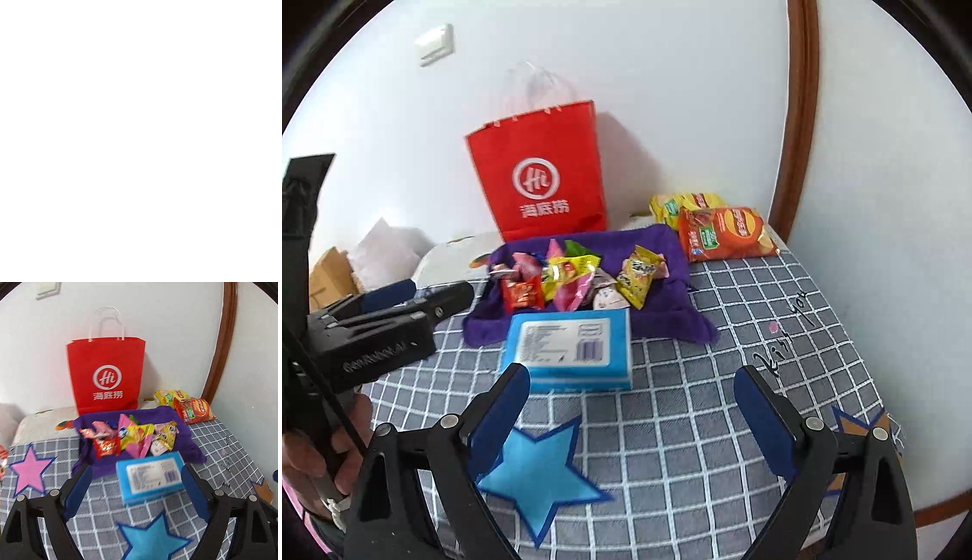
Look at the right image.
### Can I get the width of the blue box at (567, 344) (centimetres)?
9.9 centimetres

